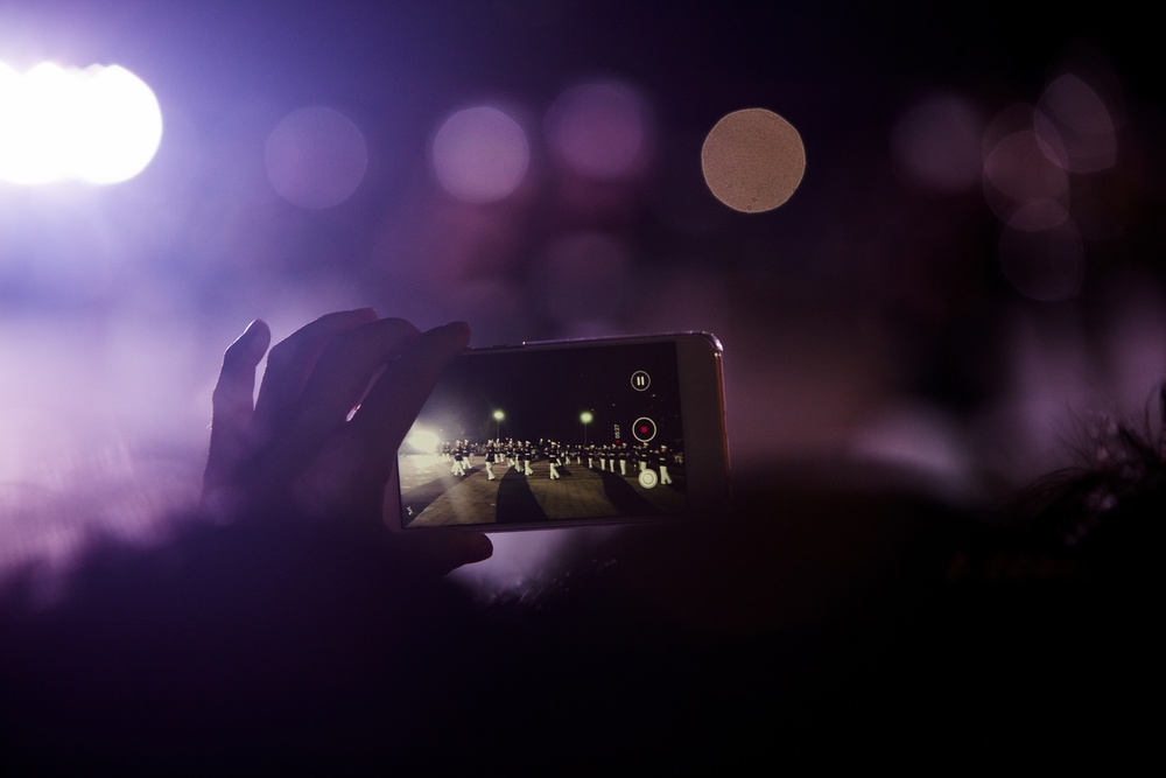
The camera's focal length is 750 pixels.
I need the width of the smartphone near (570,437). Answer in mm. ~71 millimeters
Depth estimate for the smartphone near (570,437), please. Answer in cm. ~29.2 centimeters
